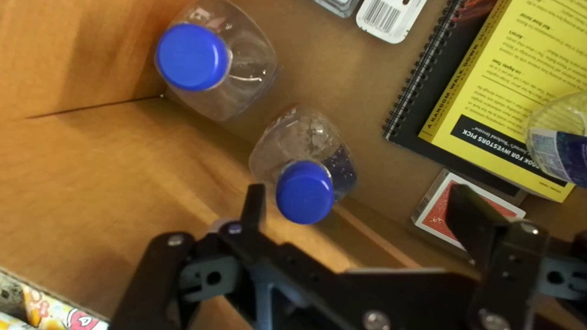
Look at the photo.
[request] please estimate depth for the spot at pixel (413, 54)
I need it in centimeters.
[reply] Looks like 31.7 centimeters.
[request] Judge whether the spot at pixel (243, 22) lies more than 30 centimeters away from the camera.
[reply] Nope
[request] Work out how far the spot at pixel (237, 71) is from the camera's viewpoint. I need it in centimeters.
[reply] The spot at pixel (237, 71) sits about 18.6 centimeters away.
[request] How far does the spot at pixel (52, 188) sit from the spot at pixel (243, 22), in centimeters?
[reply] I'd say 12.7 centimeters.
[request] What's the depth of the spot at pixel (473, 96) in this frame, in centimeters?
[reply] Its depth is about 29.0 centimeters.
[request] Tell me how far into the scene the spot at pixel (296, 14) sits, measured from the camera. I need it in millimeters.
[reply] About 312 millimeters.
